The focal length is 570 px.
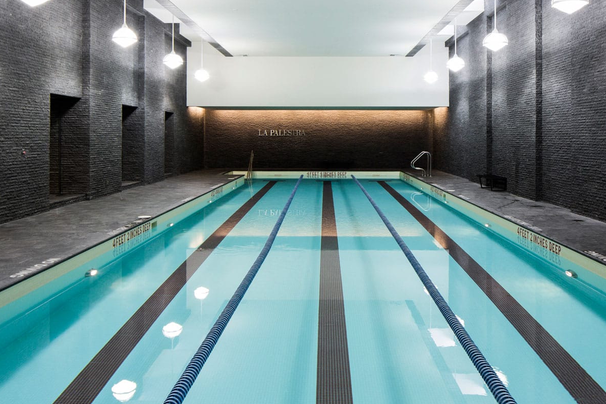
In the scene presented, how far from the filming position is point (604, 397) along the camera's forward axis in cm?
282

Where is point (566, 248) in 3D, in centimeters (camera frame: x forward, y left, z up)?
(553, -263, -46)

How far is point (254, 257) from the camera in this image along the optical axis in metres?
6.12

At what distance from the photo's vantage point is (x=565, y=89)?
8351mm

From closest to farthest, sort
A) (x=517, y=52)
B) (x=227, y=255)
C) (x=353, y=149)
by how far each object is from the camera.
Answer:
(x=227, y=255), (x=517, y=52), (x=353, y=149)

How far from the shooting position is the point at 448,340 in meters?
3.70

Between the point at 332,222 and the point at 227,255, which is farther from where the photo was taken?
the point at 332,222

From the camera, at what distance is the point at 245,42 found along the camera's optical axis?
43.4 ft

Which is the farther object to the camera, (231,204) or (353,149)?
(353,149)

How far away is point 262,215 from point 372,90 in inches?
308

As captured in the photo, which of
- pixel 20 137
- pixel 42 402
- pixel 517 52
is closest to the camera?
pixel 42 402

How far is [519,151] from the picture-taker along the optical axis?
10228 millimetres

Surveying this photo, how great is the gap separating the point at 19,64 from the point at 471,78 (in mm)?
9749

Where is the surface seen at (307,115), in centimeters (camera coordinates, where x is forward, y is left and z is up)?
(1768, -15, 267)

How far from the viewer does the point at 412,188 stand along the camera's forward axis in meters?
13.6

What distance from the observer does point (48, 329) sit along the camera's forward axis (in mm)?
4017

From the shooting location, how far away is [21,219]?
7.39 metres

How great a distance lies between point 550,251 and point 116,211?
572 centimetres

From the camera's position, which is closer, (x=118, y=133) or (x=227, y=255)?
(x=227, y=255)

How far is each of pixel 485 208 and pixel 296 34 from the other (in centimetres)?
594

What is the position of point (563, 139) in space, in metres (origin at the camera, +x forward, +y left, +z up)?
(8.50, -3.97, 0.95)

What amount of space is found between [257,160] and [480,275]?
43.2 feet

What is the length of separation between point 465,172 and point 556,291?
966 cm
